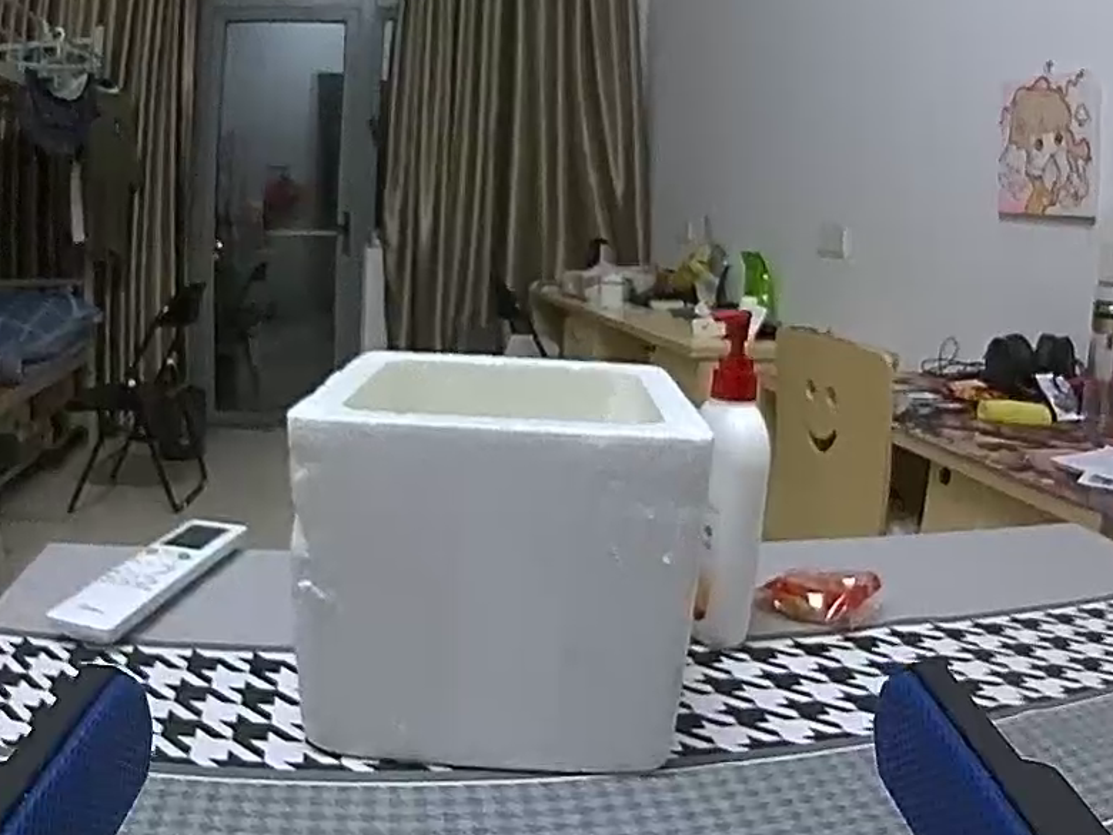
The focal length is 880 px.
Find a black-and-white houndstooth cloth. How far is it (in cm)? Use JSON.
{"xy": [792, 691], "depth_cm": 45.2}
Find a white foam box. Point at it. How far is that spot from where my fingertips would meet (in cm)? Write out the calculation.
Where the fingertips would meet: pixel (508, 642), depth ≈ 13.1 cm
White foam box: pixel (500, 524), depth ≈ 34.9 cm
Forward = object depth - fingertip depth = 34.9 - 13.1 = 21.8 cm
Right of the fingertips ≈ -0.4 cm
Down from the fingertips ≈ 0.9 cm
Total distance = sqrt(forward^2 + right^2 + down^2) = sqrt(21.8^2 + (-0.4)^2 + 0.9^2) = 21.8 cm
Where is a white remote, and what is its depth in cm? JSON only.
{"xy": [134, 588], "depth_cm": 49.6}
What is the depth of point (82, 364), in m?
3.387
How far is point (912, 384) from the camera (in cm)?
152.6
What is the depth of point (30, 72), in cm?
246.0
